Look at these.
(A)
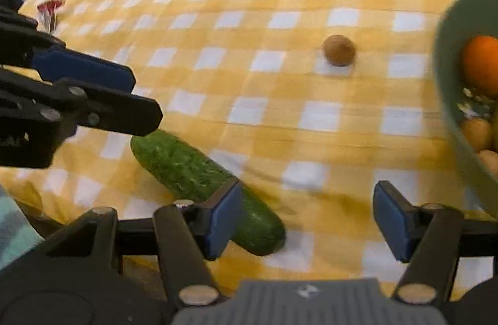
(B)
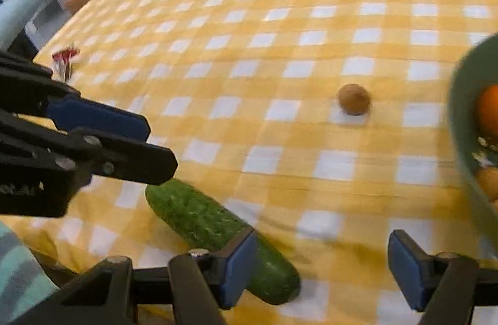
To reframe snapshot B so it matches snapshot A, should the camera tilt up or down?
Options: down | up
down
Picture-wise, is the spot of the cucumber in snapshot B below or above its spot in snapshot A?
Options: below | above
below
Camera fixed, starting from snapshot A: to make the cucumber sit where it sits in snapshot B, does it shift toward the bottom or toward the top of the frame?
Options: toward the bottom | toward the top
toward the bottom
